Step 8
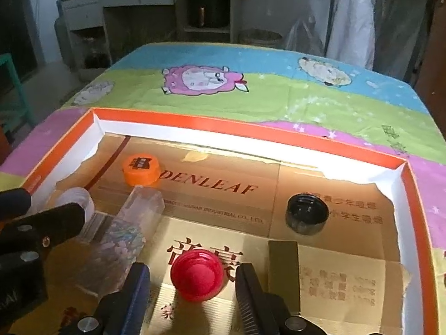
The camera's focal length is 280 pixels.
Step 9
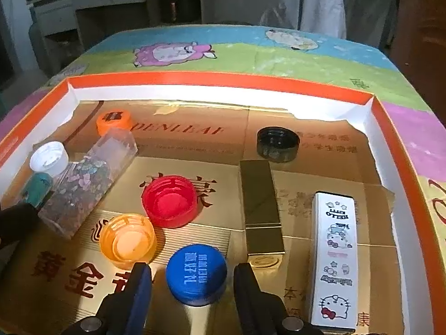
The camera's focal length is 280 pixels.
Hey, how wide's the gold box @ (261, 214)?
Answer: In reality, the gold box @ (261, 214) is 0.018 metres wide.
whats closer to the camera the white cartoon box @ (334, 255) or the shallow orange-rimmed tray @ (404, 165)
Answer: Depth-wise, of the white cartoon box @ (334, 255) and the shallow orange-rimmed tray @ (404, 165), the nearer is the white cartoon box.
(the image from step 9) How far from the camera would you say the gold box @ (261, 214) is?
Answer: The gold box @ (261, 214) is at a depth of 0.137 metres.
